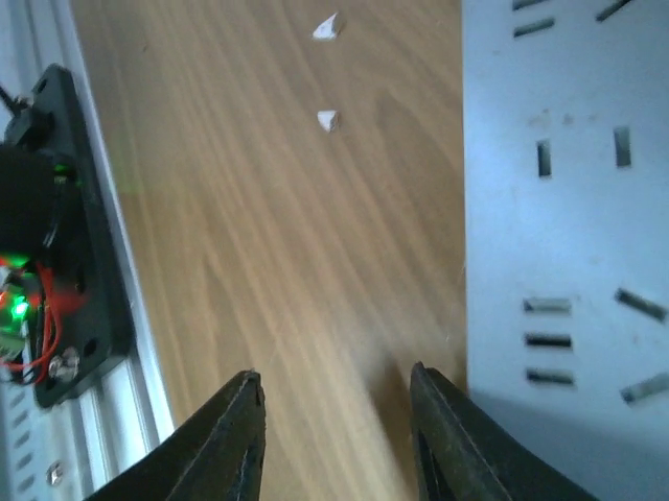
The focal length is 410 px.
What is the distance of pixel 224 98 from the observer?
175mm

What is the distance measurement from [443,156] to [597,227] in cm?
5.7

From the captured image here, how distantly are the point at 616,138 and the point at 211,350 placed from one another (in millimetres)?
140

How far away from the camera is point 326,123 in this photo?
14.3 centimetres

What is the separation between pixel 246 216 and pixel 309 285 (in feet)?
0.135

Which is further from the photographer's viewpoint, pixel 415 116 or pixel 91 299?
pixel 91 299

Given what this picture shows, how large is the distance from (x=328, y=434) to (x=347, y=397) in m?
0.013

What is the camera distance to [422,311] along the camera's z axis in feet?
0.377

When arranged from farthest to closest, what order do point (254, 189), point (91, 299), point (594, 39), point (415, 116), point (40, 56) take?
point (40, 56) → point (91, 299) → point (254, 189) → point (415, 116) → point (594, 39)

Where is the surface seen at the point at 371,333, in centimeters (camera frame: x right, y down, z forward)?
(1.1, 2.4, 12.2)

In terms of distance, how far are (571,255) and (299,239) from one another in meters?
0.089

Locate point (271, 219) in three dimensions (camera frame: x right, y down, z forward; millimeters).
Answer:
(-24, -12, 150)

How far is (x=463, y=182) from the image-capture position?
0.115 meters

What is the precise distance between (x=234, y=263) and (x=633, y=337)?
12.6 centimetres

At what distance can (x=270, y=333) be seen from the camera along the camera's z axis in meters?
0.142

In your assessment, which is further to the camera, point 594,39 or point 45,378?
point 45,378

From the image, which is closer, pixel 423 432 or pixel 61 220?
pixel 423 432

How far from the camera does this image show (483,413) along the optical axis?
0.223 ft

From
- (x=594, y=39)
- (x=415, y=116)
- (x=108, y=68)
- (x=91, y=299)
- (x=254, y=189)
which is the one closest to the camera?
(x=594, y=39)

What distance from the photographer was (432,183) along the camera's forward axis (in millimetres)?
120

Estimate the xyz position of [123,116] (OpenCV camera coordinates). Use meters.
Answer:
(-0.113, -0.072, 0.216)

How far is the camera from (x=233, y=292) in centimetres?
15.4

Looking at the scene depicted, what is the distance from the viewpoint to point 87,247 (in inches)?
7.69
